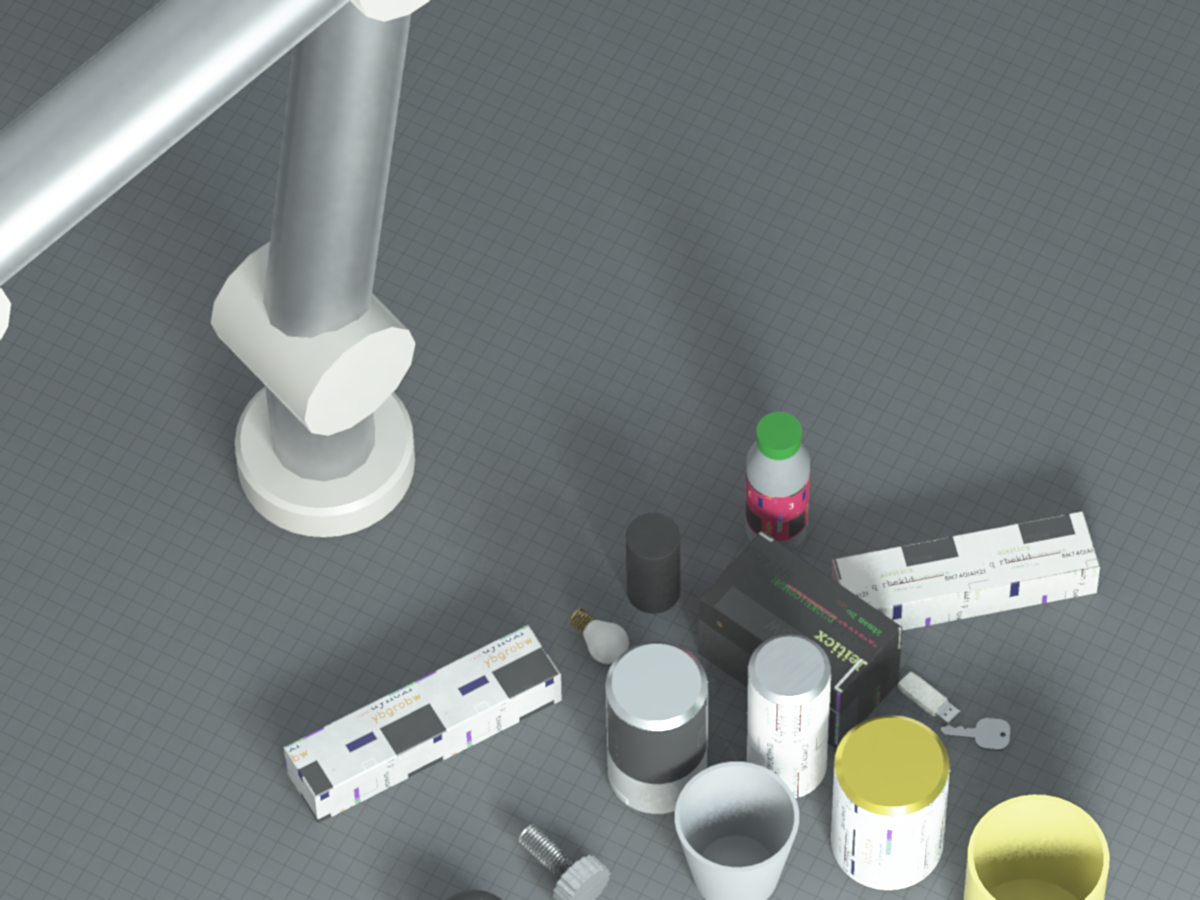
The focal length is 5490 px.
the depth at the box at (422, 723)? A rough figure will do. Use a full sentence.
The estimated depth of the box at (422, 723) from the camera is 364 cm.
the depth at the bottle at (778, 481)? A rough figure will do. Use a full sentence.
The estimated depth of the bottle at (778, 481) from the camera is 367 cm.
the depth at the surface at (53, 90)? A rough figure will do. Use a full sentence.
The estimated depth of the surface at (53, 90) from the camera is 330 cm.
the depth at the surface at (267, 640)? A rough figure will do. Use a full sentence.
The estimated depth of the surface at (267, 640) from the camera is 372 cm.
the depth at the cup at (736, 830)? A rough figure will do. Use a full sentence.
The estimated depth of the cup at (736, 830) from the camera is 362 cm.
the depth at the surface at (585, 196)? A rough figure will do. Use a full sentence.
The estimated depth of the surface at (585, 196) from the camera is 391 cm.
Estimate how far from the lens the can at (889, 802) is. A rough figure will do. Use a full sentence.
The can at (889, 802) appears at a camera distance of 352 cm.
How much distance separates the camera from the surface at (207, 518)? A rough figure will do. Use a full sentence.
Along the camera's viewing axis, the surface at (207, 518) is 377 cm out.
